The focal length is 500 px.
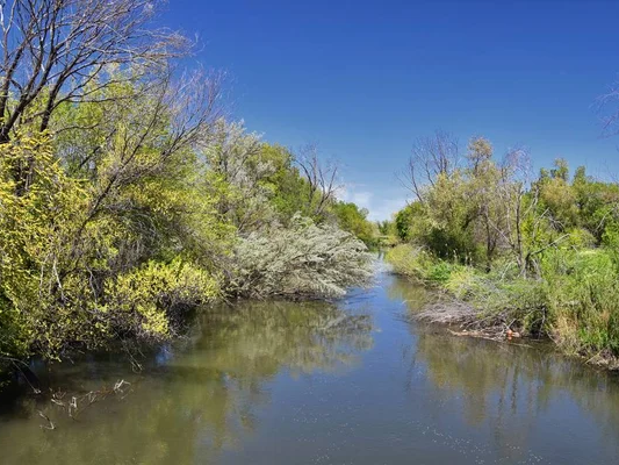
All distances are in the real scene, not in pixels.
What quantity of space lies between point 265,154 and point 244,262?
19962 mm

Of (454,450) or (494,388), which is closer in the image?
(454,450)

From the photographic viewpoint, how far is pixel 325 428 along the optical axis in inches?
359

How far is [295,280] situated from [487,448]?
561 inches

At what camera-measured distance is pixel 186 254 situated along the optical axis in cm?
1422

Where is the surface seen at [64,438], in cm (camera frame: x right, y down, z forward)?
(-396, 334, 828)

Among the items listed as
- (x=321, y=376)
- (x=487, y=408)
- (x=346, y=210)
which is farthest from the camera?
(x=346, y=210)

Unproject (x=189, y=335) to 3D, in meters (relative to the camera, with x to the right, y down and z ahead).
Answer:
(-3.69, 3.18, 15.71)

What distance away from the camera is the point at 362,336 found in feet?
54.2

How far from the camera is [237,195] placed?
22844mm

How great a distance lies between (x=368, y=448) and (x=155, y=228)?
762 centimetres

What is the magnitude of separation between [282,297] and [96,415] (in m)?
14.1

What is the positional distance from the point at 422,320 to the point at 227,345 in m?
7.53

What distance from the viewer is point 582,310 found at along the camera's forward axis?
14035 mm

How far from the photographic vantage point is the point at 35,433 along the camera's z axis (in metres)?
8.40

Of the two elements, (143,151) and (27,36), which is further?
(143,151)

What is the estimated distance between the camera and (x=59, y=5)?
9.22m

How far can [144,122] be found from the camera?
12.1 metres

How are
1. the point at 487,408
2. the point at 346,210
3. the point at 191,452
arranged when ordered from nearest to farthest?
the point at 191,452, the point at 487,408, the point at 346,210

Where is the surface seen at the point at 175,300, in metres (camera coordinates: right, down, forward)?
(-3.57, 1.82, 13.62)

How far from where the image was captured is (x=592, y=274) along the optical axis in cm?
1449

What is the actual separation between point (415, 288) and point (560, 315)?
14461mm

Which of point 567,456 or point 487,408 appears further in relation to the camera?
point 487,408
